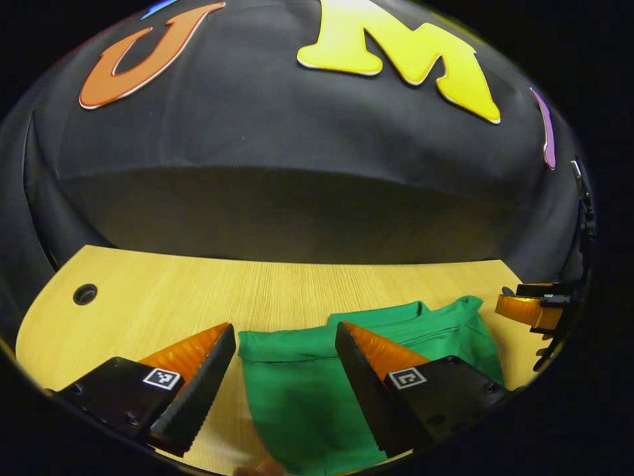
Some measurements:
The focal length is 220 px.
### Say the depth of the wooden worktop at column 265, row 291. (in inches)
10.4

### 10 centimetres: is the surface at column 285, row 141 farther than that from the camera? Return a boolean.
true

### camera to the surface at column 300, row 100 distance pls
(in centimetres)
17.4

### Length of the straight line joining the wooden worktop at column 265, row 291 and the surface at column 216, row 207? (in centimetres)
14.3

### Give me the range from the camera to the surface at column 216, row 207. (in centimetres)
25.9

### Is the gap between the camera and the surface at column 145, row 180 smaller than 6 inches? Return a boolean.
false

